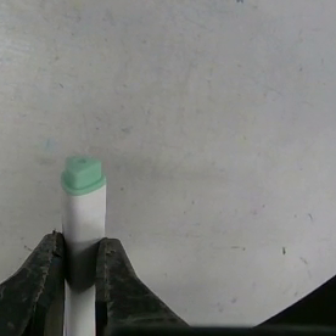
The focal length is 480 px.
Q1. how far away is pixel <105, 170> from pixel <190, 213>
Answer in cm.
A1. roughly 9.1 centimetres

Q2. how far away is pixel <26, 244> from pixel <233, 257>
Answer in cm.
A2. roughly 20.0 centimetres

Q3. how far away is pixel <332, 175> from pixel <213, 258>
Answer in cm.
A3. roughly 17.1 centimetres

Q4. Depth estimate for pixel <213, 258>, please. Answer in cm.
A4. roughly 39.9 centimetres

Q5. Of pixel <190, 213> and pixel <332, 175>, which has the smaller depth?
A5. pixel <190, 213>

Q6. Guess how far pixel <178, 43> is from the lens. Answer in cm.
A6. roughly 32.4 centimetres

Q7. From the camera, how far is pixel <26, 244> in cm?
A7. roughly 27.6 centimetres

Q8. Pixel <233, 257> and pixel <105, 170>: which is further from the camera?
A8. pixel <233, 257>

